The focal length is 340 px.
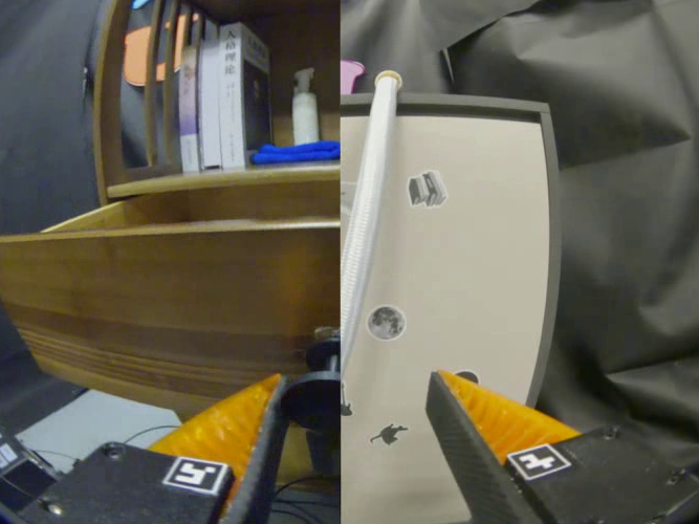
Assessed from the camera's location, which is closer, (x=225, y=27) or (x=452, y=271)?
(x=452, y=271)

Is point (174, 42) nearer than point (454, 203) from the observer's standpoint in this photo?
No

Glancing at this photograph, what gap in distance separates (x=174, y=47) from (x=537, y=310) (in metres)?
0.583

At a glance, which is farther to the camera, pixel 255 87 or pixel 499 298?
pixel 255 87

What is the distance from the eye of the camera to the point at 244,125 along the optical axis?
17.56 inches

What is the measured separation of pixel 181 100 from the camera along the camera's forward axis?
0.416 m

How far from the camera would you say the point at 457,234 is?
14.4 cm

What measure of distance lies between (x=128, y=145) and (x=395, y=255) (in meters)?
1.161

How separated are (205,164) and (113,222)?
8.46 inches

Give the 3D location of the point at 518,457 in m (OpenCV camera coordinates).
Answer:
(0.043, 0.059, 0.064)

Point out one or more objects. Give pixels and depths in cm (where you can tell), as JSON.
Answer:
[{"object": "ribbed white hose", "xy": [369, 198]}, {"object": "pale panel", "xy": [464, 283]}, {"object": "white pump bottle", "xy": [305, 109], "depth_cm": 52.7}, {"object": "drawer", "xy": [161, 292]}, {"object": "folded blue cloth", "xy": [298, 152], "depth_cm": 46.8}, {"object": "countertop", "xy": [225, 178], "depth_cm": 28.4}]

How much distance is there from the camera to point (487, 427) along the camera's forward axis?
0.295ft

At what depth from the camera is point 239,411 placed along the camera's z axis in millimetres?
104

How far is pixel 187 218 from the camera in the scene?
40.2 centimetres

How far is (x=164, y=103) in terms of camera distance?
391 millimetres

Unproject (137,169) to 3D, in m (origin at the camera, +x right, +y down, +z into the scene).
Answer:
(-0.273, -0.133, 0.356)

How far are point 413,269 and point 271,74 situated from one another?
593mm

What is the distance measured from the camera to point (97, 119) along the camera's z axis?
0.877 ft
